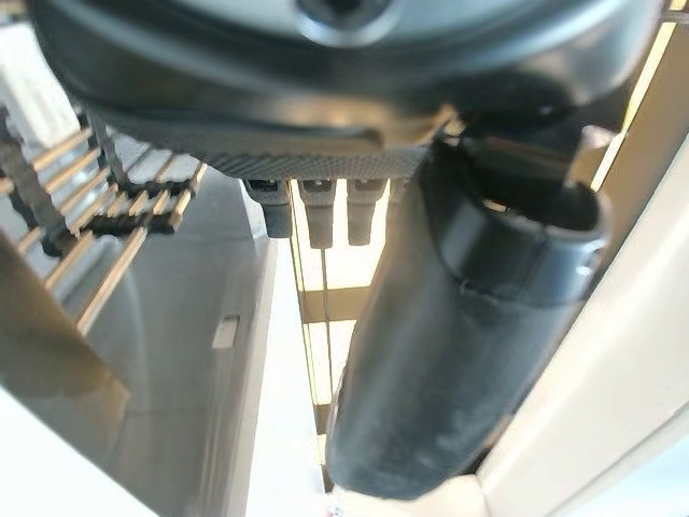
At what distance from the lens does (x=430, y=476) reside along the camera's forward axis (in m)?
0.076

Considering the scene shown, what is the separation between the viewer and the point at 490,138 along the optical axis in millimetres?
52

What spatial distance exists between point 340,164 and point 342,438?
0.230 feet

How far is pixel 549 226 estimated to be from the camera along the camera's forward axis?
0.149ft

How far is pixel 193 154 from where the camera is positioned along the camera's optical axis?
0.214 feet

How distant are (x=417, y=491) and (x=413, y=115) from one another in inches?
3.28

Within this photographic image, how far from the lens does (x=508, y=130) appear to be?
0.168 ft

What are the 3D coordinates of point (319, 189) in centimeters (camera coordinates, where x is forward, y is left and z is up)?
(12.0, 1.5, 3.0)

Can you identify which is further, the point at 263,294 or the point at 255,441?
the point at 263,294

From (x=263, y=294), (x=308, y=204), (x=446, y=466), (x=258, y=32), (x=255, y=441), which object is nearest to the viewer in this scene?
(x=258, y=32)

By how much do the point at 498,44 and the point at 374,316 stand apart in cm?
4.6

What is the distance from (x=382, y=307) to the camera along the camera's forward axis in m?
0.062

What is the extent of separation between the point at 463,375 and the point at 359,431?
3.3cm

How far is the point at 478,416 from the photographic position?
0.062m

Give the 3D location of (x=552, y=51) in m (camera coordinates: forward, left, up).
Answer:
(0.041, -0.024, 0.028)

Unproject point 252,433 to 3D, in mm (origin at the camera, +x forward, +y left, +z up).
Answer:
(314, 102, -154)

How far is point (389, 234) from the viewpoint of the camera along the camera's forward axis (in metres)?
0.061

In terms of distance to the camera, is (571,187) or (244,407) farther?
(244,407)

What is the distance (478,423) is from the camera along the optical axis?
0.207 feet

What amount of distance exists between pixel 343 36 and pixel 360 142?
0.056 feet

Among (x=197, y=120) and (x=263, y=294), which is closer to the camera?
(x=197, y=120)

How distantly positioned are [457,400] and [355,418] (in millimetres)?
26

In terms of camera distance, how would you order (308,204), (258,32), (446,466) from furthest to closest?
(308,204)
(446,466)
(258,32)
